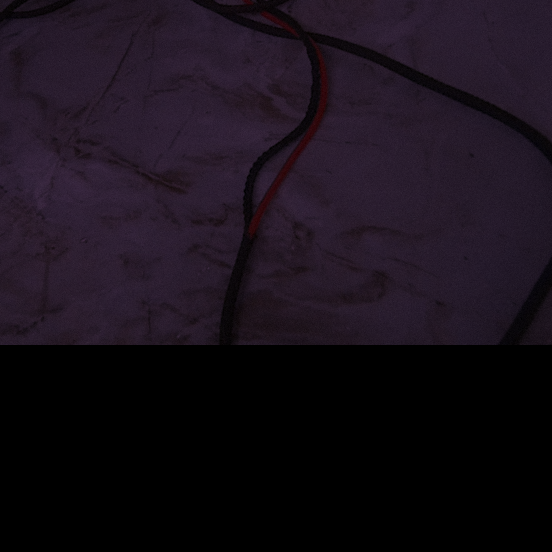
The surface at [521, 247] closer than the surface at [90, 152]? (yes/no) yes
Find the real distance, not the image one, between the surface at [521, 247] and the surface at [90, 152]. 0.205 metres
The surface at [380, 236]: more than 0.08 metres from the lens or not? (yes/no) yes
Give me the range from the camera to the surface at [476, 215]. 0.201 metres
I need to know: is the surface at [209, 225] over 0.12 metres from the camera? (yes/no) yes
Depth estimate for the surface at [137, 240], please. 0.213 metres
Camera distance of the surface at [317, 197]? 0.214 metres
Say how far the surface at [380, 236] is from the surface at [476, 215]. 0.039 metres
